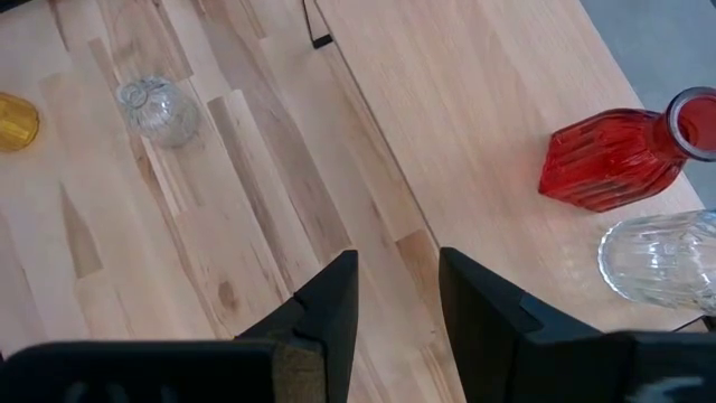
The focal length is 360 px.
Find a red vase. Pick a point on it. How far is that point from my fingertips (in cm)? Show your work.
Where the fingertips would meet: at (400, 264), depth: about 10.9 cm
Red vase: at (618, 156), depth: about 21.4 cm
Forward = object depth - fingertip depth = 21.4 - 10.9 = 10.5 cm
Right of the fingertips: about 13.9 cm
Down from the fingertips: about -4.6 cm
Distance = sqrt(forward^2 + right^2 + down^2) = sqrt(10.5^2 + 13.9^2 + (-4.6)^2) = 18.0 cm
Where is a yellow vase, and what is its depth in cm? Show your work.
Location: (18, 112)
Edge pixels: (19, 99), (19, 149)
Size in pixels = 149 - 99 = 50 px
Actual size: about 5.8 cm
Distance from the camera = focal length * actual size / size in pixels = 360 * 5.8 / 50 = 41.8 cm
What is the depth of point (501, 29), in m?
0.295
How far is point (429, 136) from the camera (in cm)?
28.4
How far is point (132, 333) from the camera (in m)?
0.403
